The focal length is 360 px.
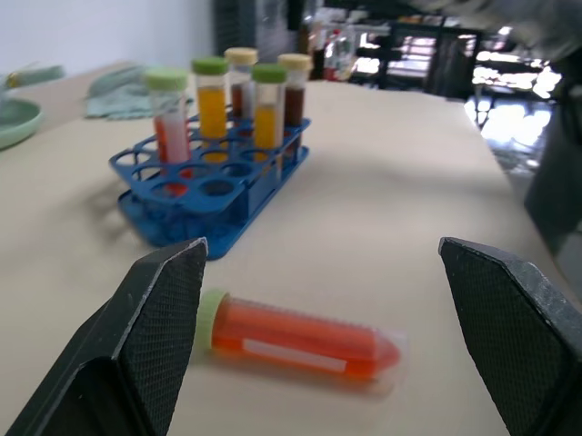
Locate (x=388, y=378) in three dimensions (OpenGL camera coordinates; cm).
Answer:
(5.3, -8.8, -19.7)

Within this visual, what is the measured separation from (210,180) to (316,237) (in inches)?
3.94

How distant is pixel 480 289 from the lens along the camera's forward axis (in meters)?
0.081

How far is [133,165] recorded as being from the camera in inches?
12.07

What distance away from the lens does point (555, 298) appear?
0.216ft

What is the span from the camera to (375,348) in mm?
189

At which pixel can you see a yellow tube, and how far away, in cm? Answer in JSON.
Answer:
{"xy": [212, 100], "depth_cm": 35.4}

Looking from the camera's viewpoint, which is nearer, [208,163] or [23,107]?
[208,163]

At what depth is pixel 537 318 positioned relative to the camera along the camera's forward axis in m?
0.064

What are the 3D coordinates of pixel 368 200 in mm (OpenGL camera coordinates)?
(78, 20, -368)

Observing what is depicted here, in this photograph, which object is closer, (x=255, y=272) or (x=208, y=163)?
(x=255, y=272)

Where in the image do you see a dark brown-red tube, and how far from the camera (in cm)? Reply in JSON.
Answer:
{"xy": [293, 91], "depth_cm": 39.5}

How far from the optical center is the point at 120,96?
57.7 cm

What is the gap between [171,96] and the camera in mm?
283

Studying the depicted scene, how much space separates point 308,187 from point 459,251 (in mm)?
299

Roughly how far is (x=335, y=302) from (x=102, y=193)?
25.5cm

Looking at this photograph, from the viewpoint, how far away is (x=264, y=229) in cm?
31.5

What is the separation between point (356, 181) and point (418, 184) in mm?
70

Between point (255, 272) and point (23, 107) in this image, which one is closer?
point (255, 272)
